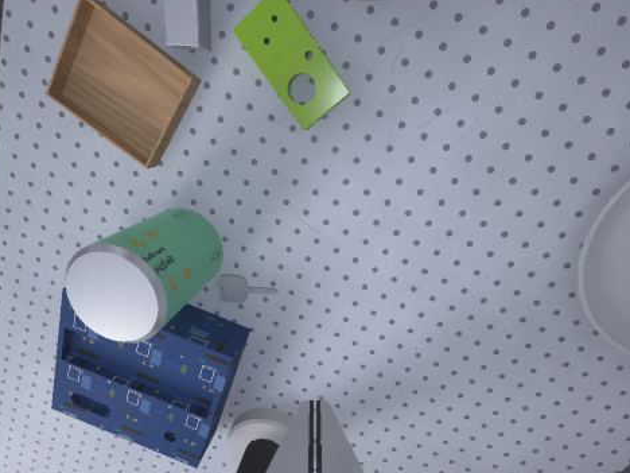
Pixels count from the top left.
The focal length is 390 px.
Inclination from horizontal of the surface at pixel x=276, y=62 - 0°
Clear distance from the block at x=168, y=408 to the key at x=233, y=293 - 2.0 centimeters
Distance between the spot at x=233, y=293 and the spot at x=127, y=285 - 12.3 centimeters
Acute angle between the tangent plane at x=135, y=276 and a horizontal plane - 1°
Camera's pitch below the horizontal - 71°
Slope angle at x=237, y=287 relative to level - 1°
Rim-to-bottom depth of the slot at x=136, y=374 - 1.1 centimeters
